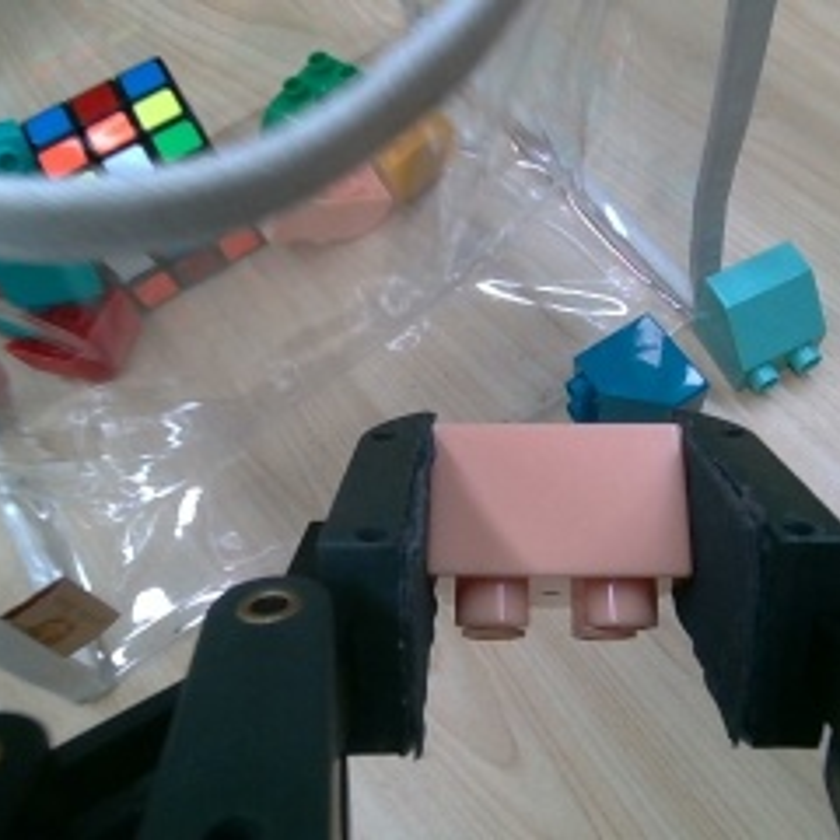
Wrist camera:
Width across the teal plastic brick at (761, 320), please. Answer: 3.7cm
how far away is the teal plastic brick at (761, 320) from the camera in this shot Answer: 24.1cm
